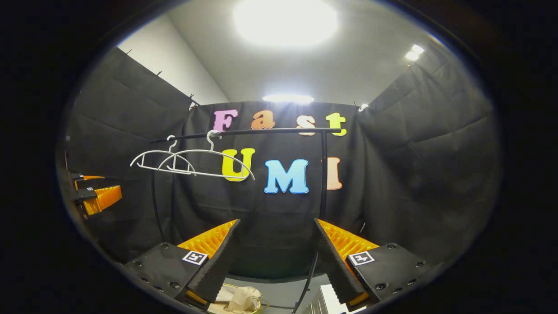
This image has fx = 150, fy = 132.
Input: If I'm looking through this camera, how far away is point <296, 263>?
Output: Roughly 88.4 cm
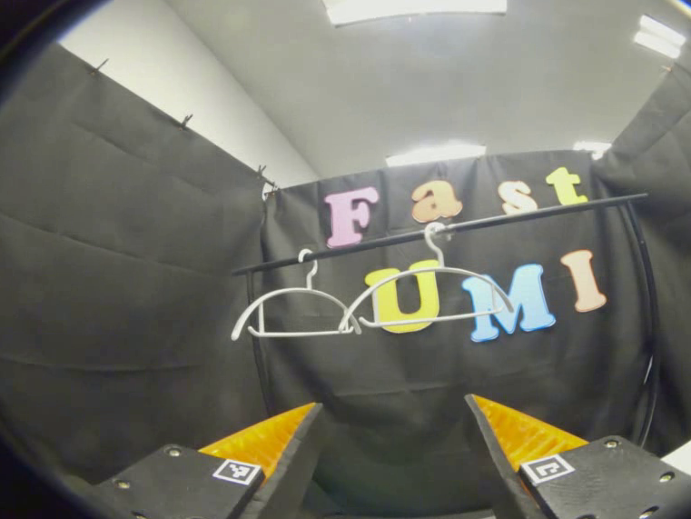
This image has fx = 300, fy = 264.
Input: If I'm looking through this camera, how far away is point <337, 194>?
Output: Roughly 148.3 cm
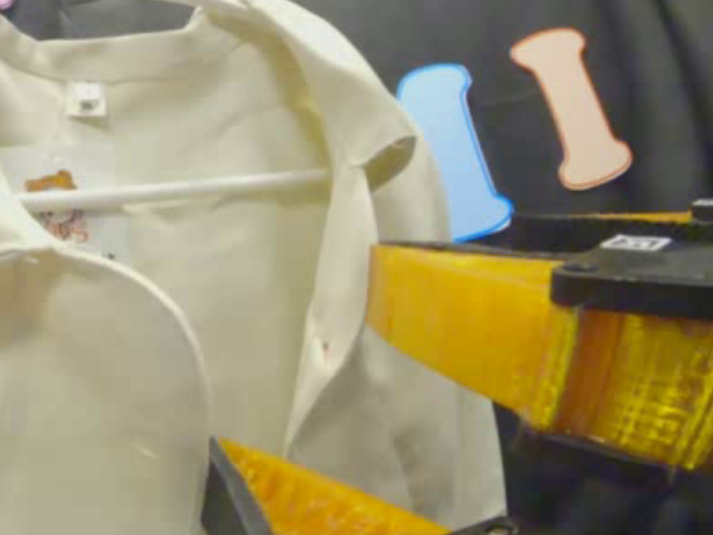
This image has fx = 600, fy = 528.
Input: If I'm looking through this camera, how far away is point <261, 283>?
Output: Roughly 23.2 cm
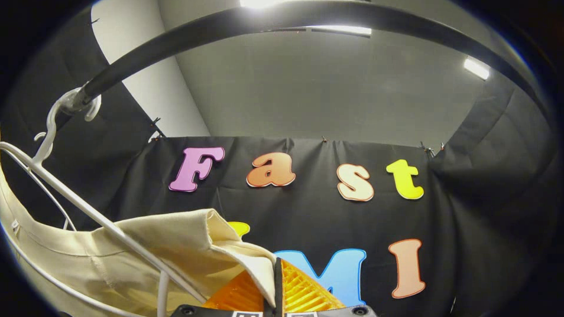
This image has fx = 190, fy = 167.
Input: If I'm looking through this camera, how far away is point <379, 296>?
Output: Roughly 41.7 cm
